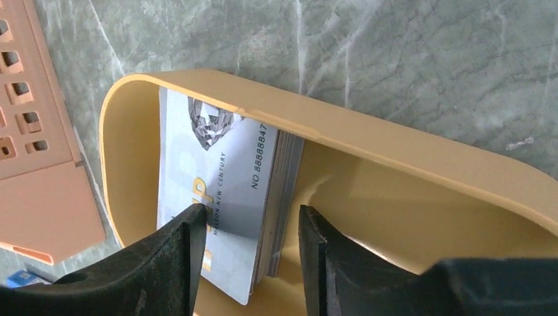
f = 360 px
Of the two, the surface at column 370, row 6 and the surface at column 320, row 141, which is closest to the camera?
The surface at column 320, row 141.
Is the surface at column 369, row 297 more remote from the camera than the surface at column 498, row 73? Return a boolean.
False
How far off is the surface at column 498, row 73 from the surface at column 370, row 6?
Roughly 0.046 metres.
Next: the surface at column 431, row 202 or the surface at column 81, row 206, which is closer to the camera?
the surface at column 431, row 202
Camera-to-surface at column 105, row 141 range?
Approximately 0.160 metres.
